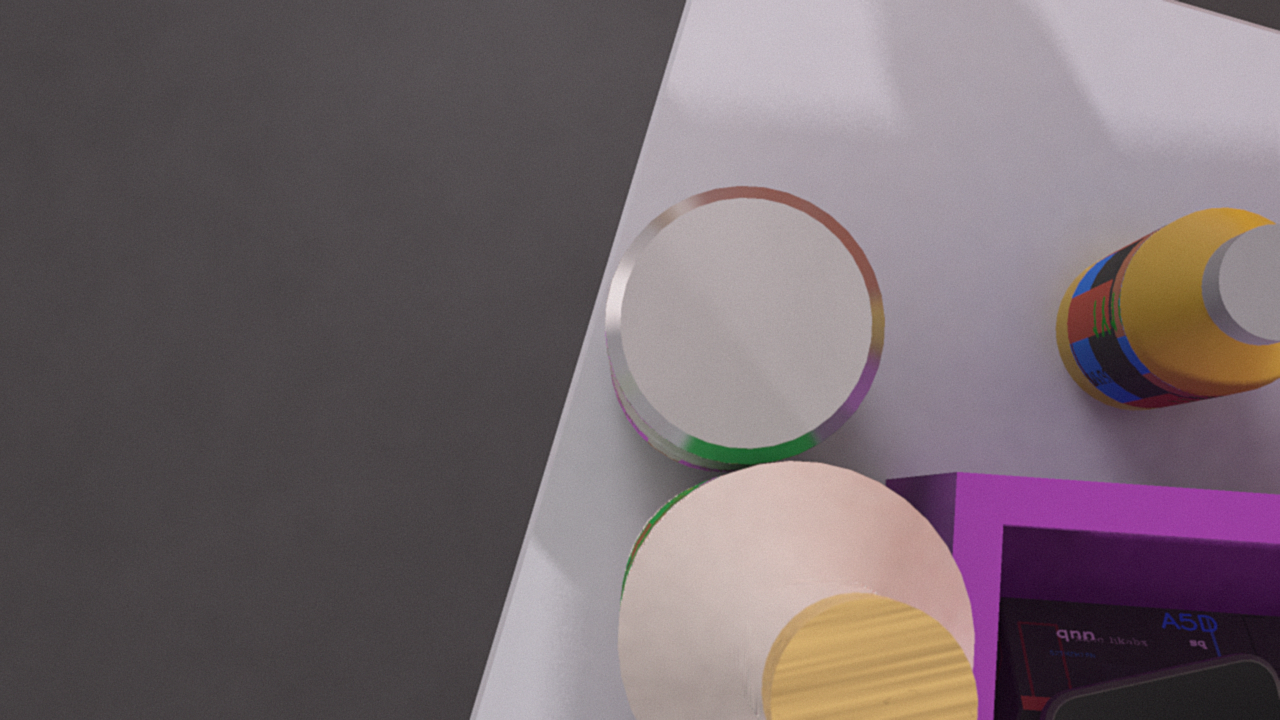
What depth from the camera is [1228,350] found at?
0.447 metres

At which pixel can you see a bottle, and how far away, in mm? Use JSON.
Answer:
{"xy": [785, 609], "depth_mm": 278}

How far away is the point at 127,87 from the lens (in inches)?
46.86

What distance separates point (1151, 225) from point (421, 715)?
0.738 metres

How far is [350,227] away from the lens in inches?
46.55

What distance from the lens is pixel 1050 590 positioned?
0.540m

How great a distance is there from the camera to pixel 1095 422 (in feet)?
1.797

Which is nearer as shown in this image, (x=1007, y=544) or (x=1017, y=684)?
(x=1017, y=684)

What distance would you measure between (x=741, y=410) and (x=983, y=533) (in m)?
0.069

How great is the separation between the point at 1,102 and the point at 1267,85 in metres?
0.918

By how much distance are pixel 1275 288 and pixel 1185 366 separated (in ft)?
0.127

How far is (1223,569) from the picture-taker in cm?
54.1

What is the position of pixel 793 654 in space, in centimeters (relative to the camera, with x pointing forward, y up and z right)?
(24.3, -4.3, 2.2)

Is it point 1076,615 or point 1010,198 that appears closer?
point 1076,615

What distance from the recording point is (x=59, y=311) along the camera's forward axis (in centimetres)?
117.6

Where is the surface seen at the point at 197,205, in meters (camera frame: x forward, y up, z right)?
(1.183, 0.109, -0.312)

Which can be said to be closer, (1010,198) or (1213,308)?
(1213,308)

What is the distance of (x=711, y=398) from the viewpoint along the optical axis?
17.22 inches
